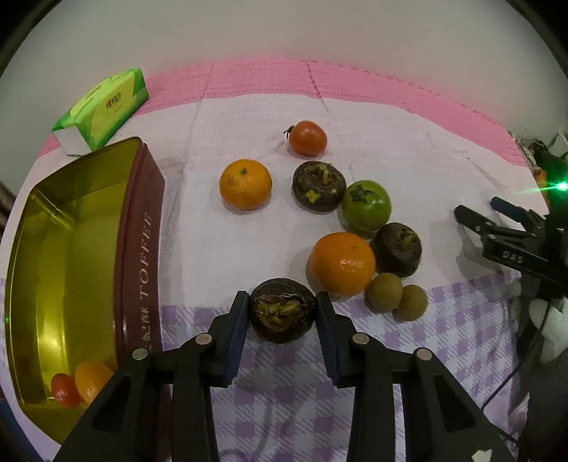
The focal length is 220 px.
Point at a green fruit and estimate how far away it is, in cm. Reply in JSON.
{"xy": [366, 204], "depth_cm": 13.6}
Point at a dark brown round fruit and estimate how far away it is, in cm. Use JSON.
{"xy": [282, 311], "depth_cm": 10.5}
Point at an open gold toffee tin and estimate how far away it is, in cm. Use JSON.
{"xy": [138, 249], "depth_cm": 11.5}
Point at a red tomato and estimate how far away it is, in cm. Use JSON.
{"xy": [307, 138], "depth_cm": 17.0}
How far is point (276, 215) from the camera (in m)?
0.162
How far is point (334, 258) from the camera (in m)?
0.118
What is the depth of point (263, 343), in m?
0.125
